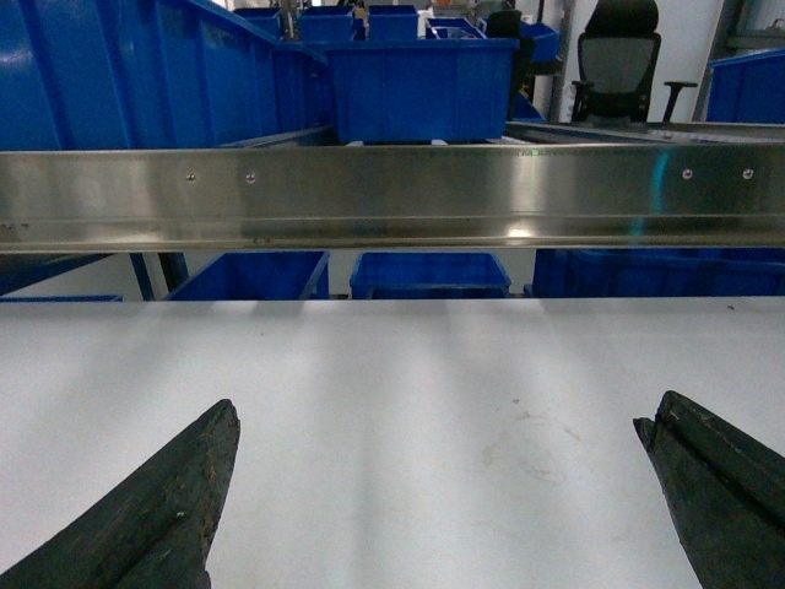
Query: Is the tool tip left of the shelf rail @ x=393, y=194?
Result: no
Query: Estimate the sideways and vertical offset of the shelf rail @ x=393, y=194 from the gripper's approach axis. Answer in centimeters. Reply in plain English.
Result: It's 1.7 cm to the left and 8.1 cm down in the gripper's frame.
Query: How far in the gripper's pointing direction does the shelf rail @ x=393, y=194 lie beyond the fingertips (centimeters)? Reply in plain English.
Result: 39.1 cm from the fingertips.
